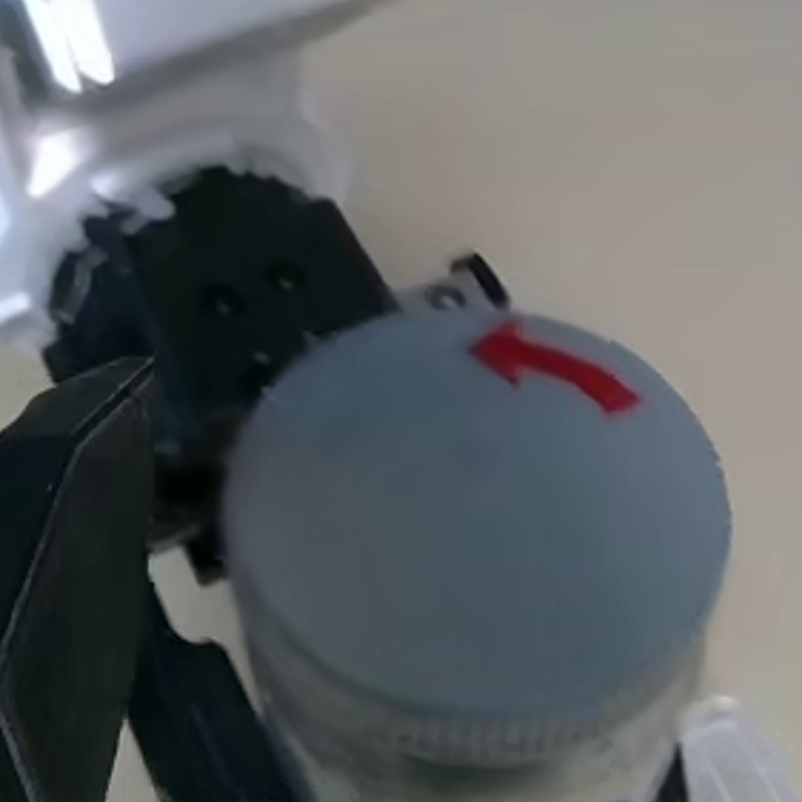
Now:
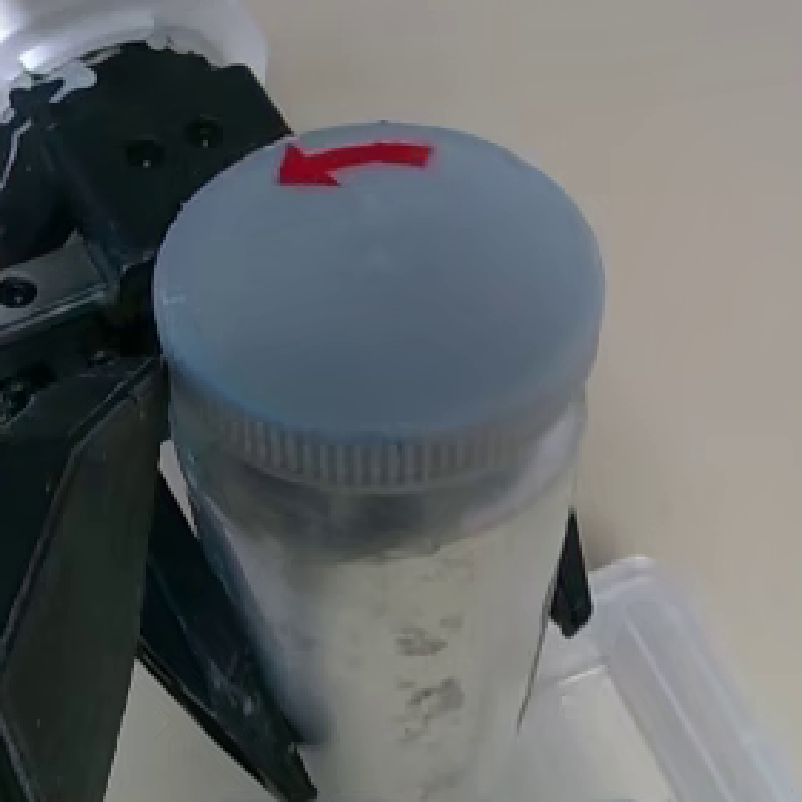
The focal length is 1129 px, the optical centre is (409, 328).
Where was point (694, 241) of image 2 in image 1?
[776, 346]
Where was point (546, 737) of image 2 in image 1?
out of view
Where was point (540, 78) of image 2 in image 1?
[618, 165]
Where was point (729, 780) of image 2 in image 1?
out of view
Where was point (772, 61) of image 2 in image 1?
out of view
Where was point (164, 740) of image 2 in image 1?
out of view
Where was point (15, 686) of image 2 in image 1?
on the gripper
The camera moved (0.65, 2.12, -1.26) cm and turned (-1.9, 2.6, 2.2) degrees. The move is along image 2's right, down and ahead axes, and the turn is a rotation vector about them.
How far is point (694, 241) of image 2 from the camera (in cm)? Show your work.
In image 1: (776, 346)
Lens distortion: small
With the camera's turn undone = (776, 346) rotated by (1.9, -2.6, -2.2) degrees = (720, 296)
Disparity in y = 296 - 241 = 55 px
Pixels from centre = 296 - 328 = -32 px
Depth = (focal length * move down - pixels from centre * move ahead) / disparity = (1129 * 2.12 - (-32) * (-1.26)) / 55 = (2393.48 - 40.32) / 55 = 2353.16 / 55 = 42.8 cm
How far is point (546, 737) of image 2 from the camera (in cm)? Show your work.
In image 1: out of view, so can't triangulate
Depth ~ 30.4 cm
